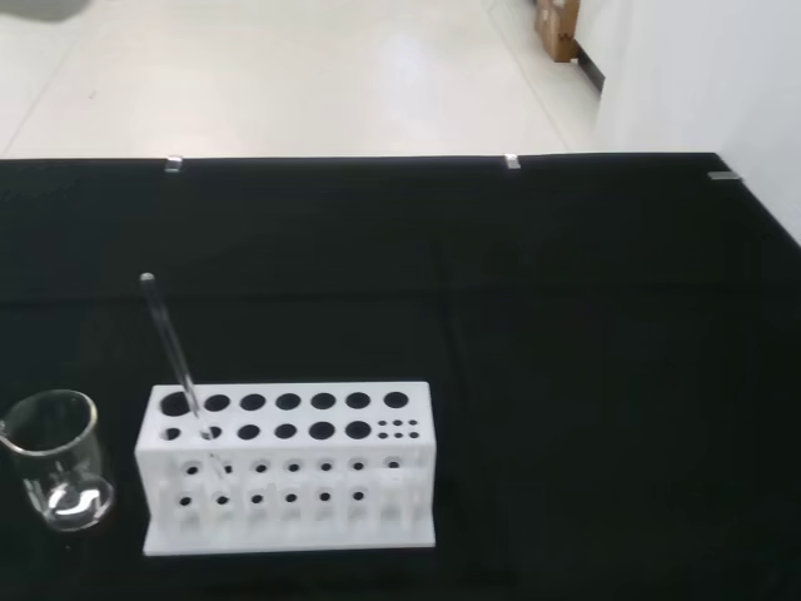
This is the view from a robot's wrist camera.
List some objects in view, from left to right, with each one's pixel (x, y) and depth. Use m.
1. clear glass beaker: [50, 436]; 0.627 m
2. glass stirring rod: [160, 317]; 0.524 m

